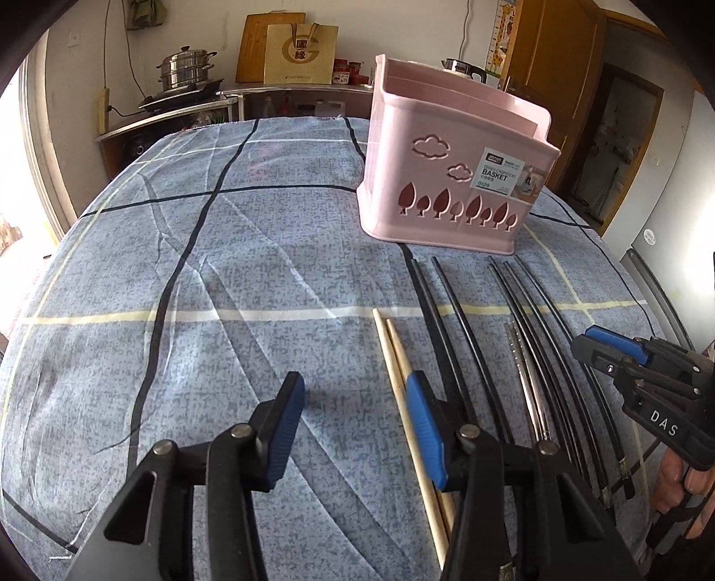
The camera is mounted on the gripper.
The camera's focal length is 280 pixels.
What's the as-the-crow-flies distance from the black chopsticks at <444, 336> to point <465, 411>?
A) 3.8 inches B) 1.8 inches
B)
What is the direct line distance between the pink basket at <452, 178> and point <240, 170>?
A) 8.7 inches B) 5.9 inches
A)
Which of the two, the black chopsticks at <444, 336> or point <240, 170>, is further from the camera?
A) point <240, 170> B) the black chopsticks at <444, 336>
A)
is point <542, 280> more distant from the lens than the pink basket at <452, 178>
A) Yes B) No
A)
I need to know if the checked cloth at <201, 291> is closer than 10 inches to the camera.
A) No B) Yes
B)
